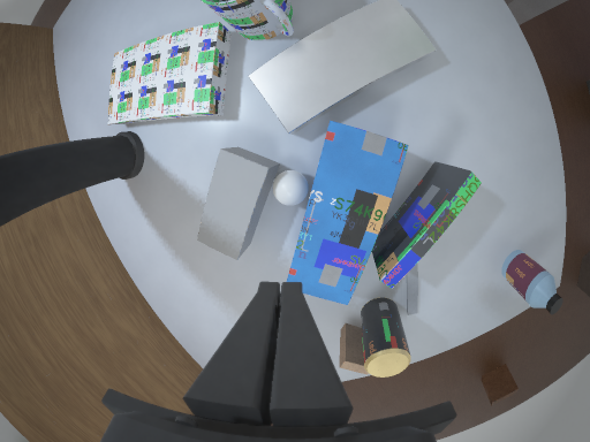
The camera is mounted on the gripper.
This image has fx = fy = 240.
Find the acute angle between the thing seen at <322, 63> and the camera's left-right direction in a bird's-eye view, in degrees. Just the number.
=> 34
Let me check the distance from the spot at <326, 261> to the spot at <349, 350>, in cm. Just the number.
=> 18
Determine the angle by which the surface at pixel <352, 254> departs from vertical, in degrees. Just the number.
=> 90
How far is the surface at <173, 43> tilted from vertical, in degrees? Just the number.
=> 90
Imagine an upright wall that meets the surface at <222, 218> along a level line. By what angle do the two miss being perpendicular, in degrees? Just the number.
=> 0
